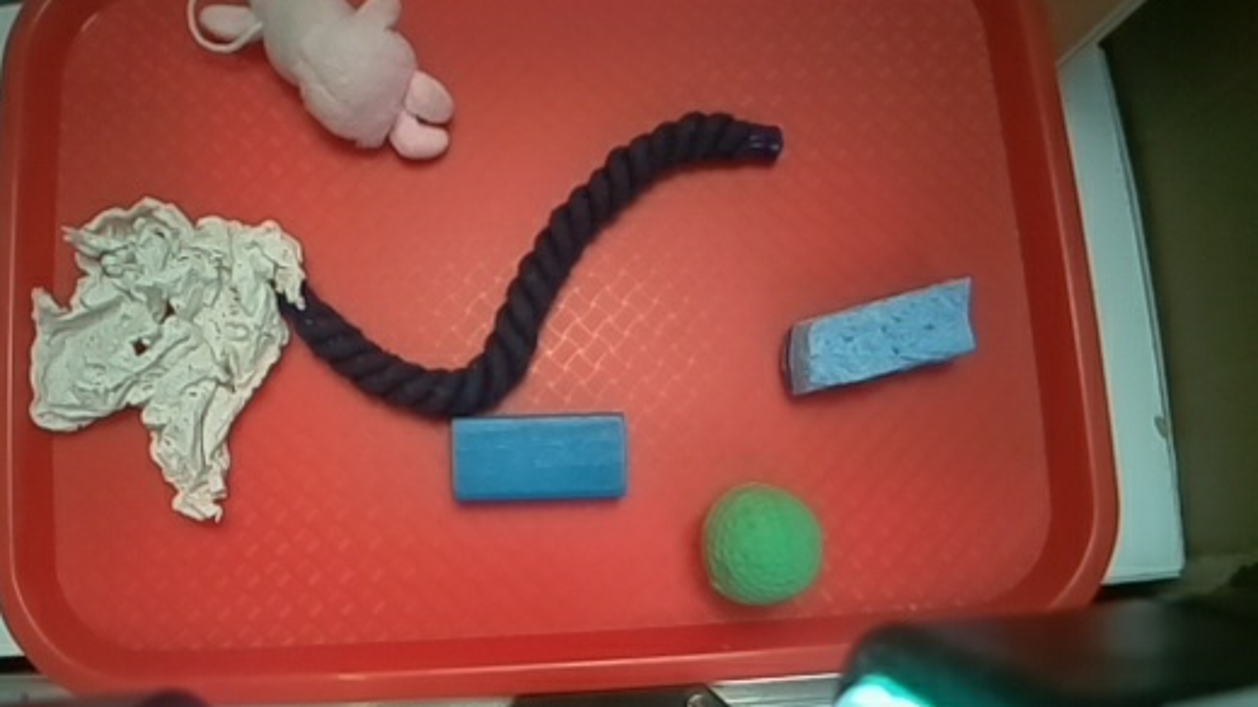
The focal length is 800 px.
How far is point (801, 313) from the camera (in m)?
0.303
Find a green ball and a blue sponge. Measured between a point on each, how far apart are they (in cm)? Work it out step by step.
Green ball: at (760, 545), depth: about 25.9 cm
Blue sponge: at (881, 337), depth: about 28.1 cm
Gap in the image plane: about 8.7 cm
Depth gap = 28.1 - 25.9 = 2.2 cm
Distance = sqrt(gap in the image plane^2 + depth gap^2) = sqrt(8.7^2 + 2.2^2) = 9.0 cm
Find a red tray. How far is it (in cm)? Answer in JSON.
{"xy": [545, 640], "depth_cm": 28.7}
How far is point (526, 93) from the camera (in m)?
0.312
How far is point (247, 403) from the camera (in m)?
0.297
